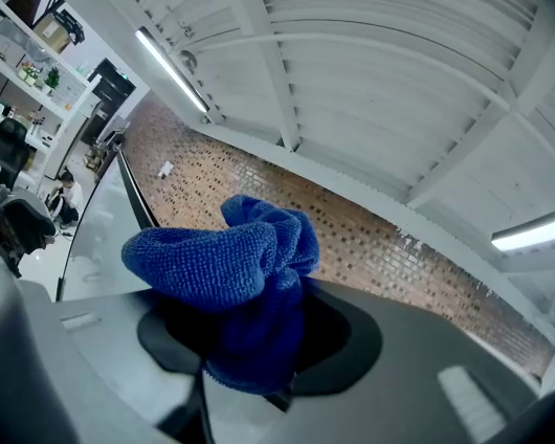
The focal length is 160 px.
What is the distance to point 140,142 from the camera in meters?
2.756

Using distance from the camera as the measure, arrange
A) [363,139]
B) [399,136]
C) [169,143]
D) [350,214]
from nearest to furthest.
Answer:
[399,136] < [363,139] < [350,214] < [169,143]

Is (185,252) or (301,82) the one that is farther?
(301,82)

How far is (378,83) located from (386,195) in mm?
1021

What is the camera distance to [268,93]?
1.025 m

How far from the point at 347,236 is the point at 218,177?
1641 millimetres

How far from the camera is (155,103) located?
10.263 ft

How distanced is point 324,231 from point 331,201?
306 millimetres

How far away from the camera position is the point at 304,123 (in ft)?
4.652

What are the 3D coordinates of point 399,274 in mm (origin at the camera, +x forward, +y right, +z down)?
(1237, 1077, 489)

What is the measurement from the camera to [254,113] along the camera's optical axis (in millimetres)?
1674

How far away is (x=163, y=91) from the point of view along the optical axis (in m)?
1.534

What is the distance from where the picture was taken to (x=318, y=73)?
2.676 feet

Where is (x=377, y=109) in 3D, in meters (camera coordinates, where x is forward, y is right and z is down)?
(0.846, 0.713, -0.742)

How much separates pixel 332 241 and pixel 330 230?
0.320 feet

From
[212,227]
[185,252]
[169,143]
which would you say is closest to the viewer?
[185,252]

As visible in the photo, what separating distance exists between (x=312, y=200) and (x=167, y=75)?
2.680 meters

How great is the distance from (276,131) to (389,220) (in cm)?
161.8

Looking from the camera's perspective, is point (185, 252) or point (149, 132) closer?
point (185, 252)

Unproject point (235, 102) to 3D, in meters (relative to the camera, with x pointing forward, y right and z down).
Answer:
(1.610, -0.512, -1.502)

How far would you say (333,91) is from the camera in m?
0.906

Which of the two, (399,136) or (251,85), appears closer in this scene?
(399,136)

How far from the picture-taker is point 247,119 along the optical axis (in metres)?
1.893
